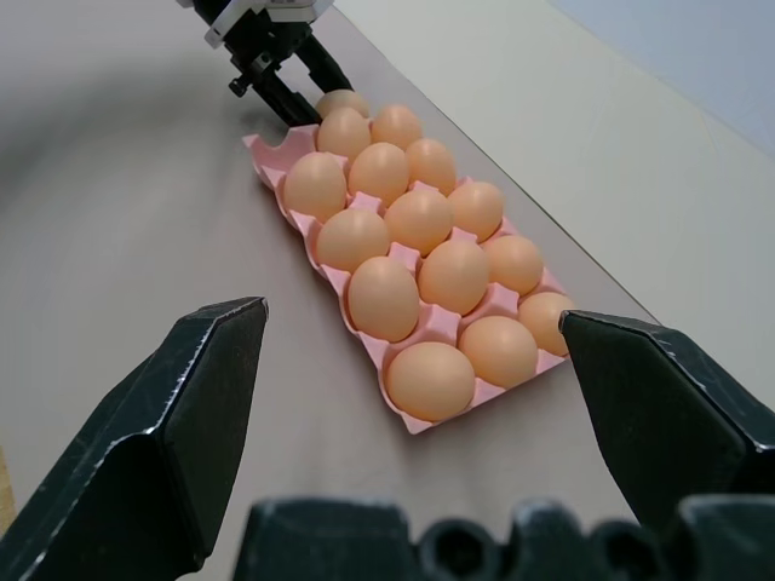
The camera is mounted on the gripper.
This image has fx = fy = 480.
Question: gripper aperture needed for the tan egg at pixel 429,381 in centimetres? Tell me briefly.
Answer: The tan egg at pixel 429,381: about 4.3 centimeters.

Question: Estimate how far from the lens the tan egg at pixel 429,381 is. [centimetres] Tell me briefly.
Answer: Around 22.8 centimeters.

